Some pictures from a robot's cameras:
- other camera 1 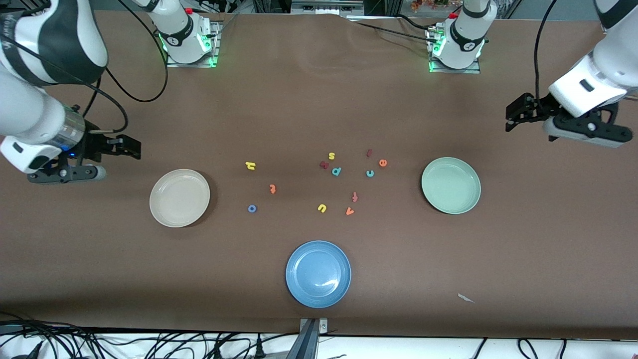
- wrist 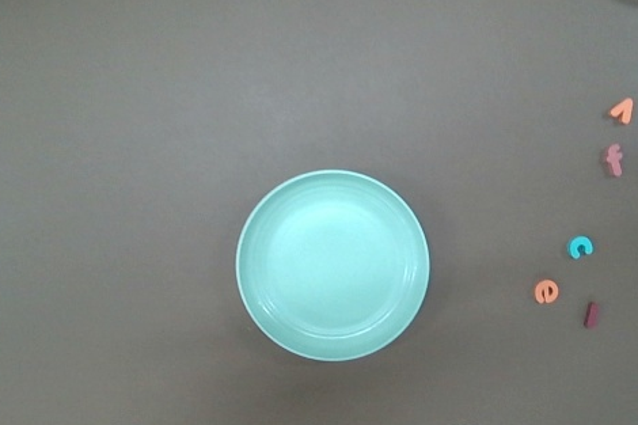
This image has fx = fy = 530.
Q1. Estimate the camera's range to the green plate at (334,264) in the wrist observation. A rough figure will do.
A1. ~56 cm.

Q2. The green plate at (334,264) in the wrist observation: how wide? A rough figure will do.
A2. ~20 cm.

